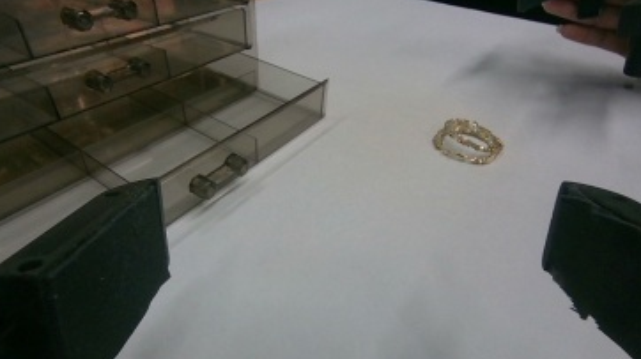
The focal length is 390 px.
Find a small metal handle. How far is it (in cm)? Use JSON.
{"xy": [204, 184], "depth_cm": 20.3}
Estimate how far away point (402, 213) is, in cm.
21.8
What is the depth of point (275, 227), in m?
0.205
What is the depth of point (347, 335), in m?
0.159
